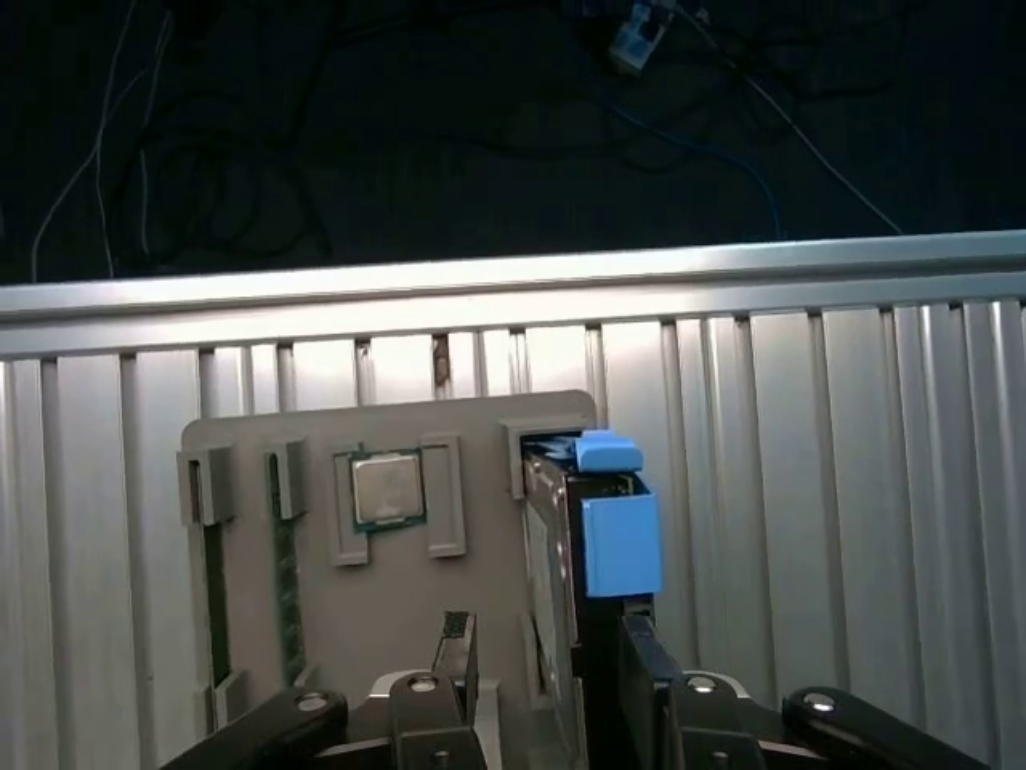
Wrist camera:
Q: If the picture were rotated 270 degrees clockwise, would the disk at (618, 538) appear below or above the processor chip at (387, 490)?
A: above
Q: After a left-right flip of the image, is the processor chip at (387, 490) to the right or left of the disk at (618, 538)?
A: right
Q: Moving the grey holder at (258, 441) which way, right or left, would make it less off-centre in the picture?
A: right
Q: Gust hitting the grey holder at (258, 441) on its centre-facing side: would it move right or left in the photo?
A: left
